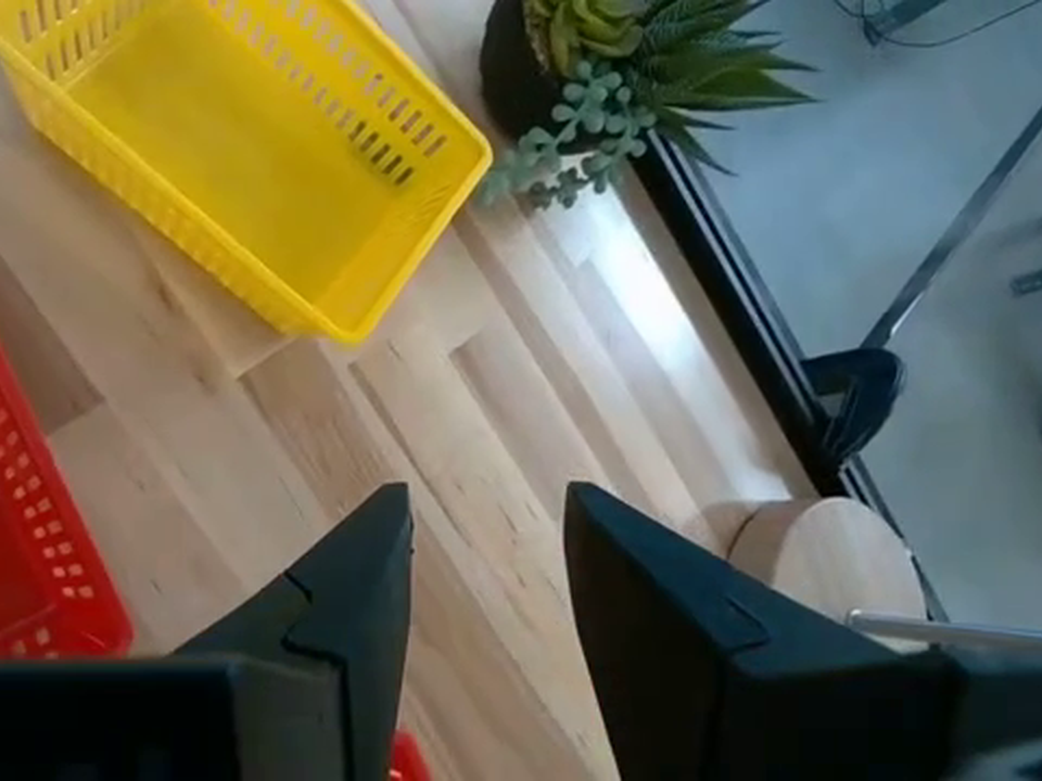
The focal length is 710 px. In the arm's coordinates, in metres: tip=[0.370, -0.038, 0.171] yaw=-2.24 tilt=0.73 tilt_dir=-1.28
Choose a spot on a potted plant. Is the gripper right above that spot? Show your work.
Potted plant: at (613, 63)
Spot straight below the gripper: (232, 531)
Error right in the image ≈ 0.147 m
Error up in the image ≈ 0.213 m
Image right, in the arm's axes = (cos(yaw), sin(yaw)) = (cos(-2.24), sin(-2.24)) = (-0.620, -0.784)
Image up, in the arm's axes = (-sin(yaw), cos(yaw)) = (0.784, -0.620)
Move = error right × image right + error up × image up = 0.147 × (-0.620, -0.784) + 0.213 × (0.784, -0.620) = (0.076, -0.247) m
Target = tip + move = (0.370, -0.038) + (0.076, -0.247) = (0.446, -0.285) m
Distance to move = √(0.076² + (-0.247)²) = 0.258 m
Lined up (within 0.02 m)? 0.258 ≥ 0.02, so no
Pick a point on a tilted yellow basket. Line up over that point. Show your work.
Tilted yellow basket: at (233, 142)
Spot straight below the gripper: (232, 531)
Error right in the image ≈ -0.010 m
Error up in the image ≈ 0.163 m
Image right, in the arm's axes = (cos(yaw), sin(yaw)) = (cos(-2.24), sin(-2.24)) = (-0.620, -0.784)
Image up, in the arm's axes = (-sin(yaw), cos(yaw)) = (0.784, -0.620)
Move = error right × image right + error up × image up = -0.010 × (-0.620, -0.784) + 0.163 × (0.784, -0.620) = (0.134, -0.093) m
Target = tip + move = (0.370, -0.038) + (0.134, -0.093) = (0.504, -0.131) m
Distance to move = √(0.134² + (-0.093)²) = 0.163 m
Lined up already (within 0.02 m)? 0.163 ≥ 0.02, so no
